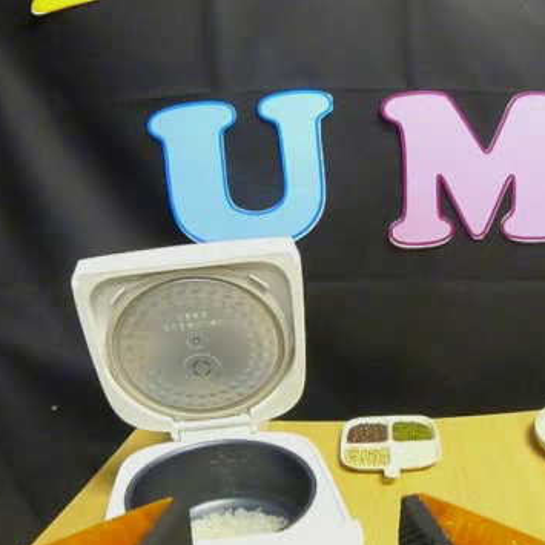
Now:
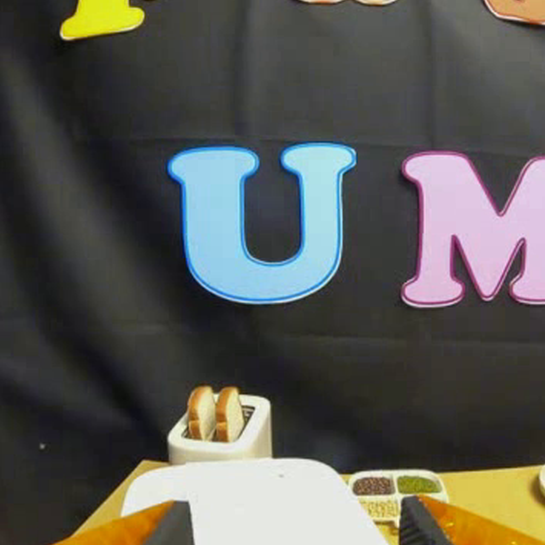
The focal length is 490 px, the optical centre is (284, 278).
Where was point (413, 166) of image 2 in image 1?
[393, 107]
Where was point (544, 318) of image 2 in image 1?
[538, 256]
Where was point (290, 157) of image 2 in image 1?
[267, 106]
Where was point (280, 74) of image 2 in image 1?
[251, 26]
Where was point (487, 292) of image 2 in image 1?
[477, 231]
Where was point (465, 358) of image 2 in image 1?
[458, 298]
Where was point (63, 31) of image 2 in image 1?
[35, 7]
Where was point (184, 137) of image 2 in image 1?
[162, 96]
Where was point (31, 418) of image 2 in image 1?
[41, 381]
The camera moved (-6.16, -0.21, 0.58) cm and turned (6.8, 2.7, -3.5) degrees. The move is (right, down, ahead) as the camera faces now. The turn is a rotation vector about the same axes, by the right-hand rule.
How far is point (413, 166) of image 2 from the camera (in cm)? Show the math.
Same point in image 1: (393, 107)
Lens distortion: too large to triangulate
Estimated depth ≈ 82.5 cm
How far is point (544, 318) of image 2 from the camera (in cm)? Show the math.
Same point in image 1: (538, 256)
Lens distortion: too large to triangulate
Estimated depth ≈ 82.5 cm
